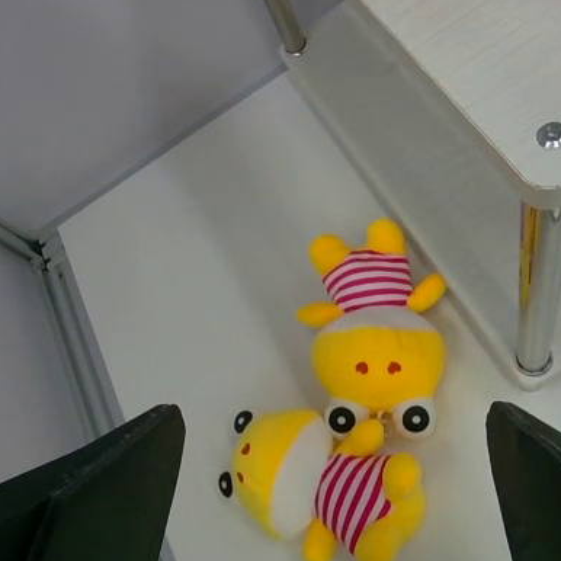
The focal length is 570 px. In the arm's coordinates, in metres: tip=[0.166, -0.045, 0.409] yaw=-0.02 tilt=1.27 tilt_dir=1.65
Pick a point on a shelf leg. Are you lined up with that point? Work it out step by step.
Shelf leg: at (537, 287)
Spot straight below the gripper: (471, 527)
Gap right in the image ≈ 0.067 m
Gap up in the image ≈ 0.113 m
Image right, in the arm's axes = (cos(yaw), sin(yaw)) = (cos(-0.02), sin(-0.02)) = (1.000, -0.020)
Image up, in the arm's axes = (-sin(yaw), cos(yaw)) = (0.020, 1.000)
Move = gap right * image right + gap up * image up = 0.067 * (1.000, -0.020) + 0.113 * (0.020, 1.000) = (0.069, 0.112) m
New position = tip + move = (0.166, -0.045) + (0.069, 0.112) = (0.235, 0.067) m
Length of the move = sqrt(0.069^2 + 0.112^2) = 0.132 m
Lined up (within 0.02 m)? 0.132 >= 0.02, so no
